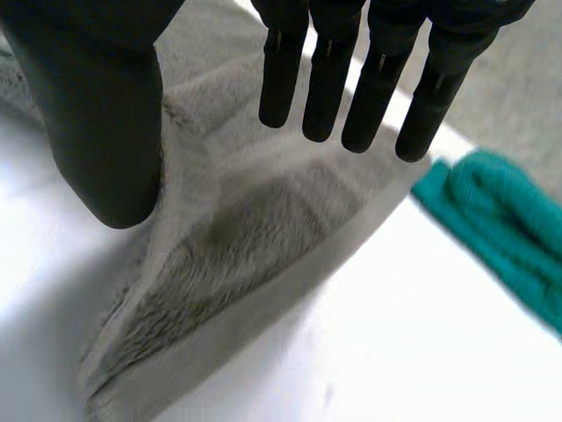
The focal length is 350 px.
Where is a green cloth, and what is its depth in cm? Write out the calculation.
Location: (485, 200)
Edge pixels: (485, 262), (548, 197)
Apparent span = √((548 − 485)² + (262 − 197)²) = 91 px
True span ≈ 6.8 cm
Distance from the camera = focal length × true span / apparent span = 350 × 6.8 / 91 = 26.2 cm
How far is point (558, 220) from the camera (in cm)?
26.0
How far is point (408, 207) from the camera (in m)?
0.30
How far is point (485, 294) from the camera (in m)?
0.27
